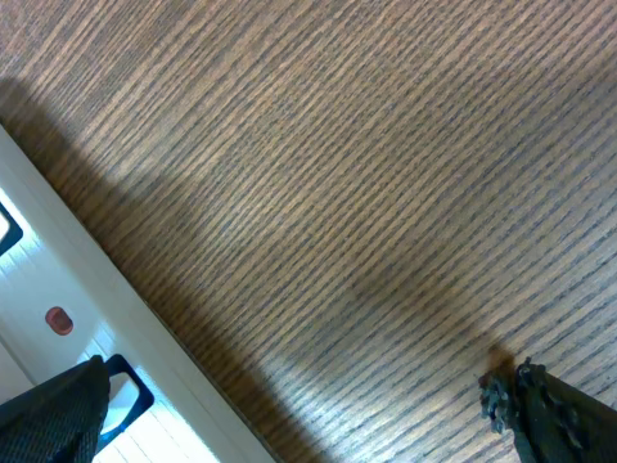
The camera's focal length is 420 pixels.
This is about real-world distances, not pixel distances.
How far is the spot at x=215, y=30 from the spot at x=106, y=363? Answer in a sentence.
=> A string stretched from the spot at x=215, y=30 to the spot at x=106, y=363 would measure 9.2 cm.
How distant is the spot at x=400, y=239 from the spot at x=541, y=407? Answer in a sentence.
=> The spot at x=541, y=407 and the spot at x=400, y=239 sit about 4.6 cm from each other.
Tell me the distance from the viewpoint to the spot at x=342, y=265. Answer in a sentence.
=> From the viewpoint of this photo, the spot at x=342, y=265 is 10.9 cm away.
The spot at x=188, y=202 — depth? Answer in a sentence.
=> The z-distance from the camera to the spot at x=188, y=202 is 11.9 cm.
